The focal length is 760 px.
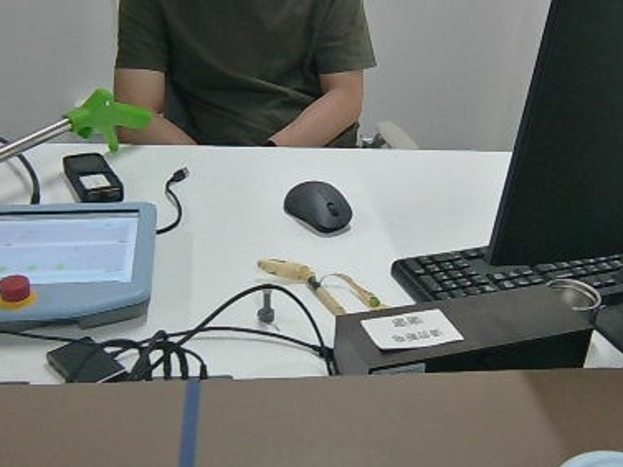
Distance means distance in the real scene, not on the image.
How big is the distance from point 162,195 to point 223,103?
492mm

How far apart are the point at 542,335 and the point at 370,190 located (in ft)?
1.481

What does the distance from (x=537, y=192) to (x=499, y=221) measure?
0.129ft

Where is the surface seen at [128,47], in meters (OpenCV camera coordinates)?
(-0.337, -0.344, 1.426)

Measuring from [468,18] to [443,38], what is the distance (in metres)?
0.098

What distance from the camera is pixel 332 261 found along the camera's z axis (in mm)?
909

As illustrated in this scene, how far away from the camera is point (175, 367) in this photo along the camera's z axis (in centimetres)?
71.4

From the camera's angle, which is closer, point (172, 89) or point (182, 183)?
point (182, 183)

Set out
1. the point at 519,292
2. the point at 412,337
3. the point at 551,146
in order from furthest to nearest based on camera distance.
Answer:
the point at 519,292 > the point at 412,337 > the point at 551,146

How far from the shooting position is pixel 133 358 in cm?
72.5

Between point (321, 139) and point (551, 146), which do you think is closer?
point (551, 146)

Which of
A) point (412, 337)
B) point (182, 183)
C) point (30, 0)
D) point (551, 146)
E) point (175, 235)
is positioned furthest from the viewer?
point (30, 0)

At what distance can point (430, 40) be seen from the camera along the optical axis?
243.7 centimetres

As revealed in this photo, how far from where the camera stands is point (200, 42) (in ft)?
4.663

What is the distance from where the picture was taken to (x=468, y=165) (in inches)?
46.56

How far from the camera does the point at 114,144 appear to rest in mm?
1143

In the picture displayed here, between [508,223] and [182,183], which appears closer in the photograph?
[508,223]

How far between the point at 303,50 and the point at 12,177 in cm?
62.1

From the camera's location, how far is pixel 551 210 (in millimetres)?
631

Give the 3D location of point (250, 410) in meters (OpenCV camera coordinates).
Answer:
(-0.042, 0.121, 0.524)

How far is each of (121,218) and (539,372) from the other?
1.750ft

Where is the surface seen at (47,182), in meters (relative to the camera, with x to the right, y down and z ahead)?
(-0.355, -0.069, 1.046)

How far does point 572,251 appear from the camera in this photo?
66.5 cm
